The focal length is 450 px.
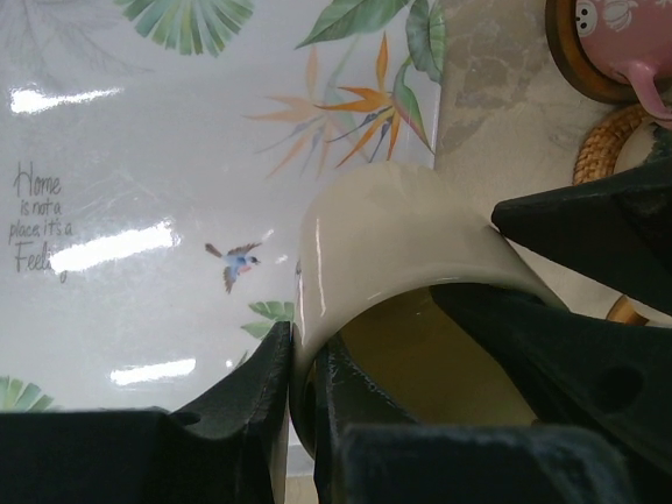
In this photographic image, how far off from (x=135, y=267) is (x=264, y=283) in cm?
7.3

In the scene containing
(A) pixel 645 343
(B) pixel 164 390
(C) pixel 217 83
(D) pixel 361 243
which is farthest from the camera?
(B) pixel 164 390

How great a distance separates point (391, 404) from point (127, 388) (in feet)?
0.75

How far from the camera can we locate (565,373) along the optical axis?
0.08m

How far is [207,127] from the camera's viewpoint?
0.25 metres

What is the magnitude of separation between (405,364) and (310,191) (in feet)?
0.45

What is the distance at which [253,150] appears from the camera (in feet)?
0.84

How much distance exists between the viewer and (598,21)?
254 millimetres

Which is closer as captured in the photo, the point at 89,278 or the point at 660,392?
the point at 660,392

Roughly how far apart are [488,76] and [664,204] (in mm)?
216

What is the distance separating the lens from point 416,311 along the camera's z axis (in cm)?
16.5

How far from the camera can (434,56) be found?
255mm

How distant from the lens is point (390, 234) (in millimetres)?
127

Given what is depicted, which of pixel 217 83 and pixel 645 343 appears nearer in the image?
pixel 645 343

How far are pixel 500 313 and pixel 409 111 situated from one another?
0.19m

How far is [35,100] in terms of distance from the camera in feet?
0.76

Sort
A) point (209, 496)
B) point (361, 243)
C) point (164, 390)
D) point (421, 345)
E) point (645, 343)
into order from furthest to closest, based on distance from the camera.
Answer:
point (164, 390) > point (421, 345) > point (361, 243) > point (645, 343) > point (209, 496)

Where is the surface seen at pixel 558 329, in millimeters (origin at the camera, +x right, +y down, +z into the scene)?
(43, 15, 88)

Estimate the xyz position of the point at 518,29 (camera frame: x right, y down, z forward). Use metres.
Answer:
(0.113, -0.137, 0.279)

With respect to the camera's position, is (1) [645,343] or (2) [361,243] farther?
(2) [361,243]

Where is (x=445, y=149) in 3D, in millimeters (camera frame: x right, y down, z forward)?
(68, -64, 282)

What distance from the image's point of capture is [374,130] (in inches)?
10.52

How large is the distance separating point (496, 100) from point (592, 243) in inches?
7.68
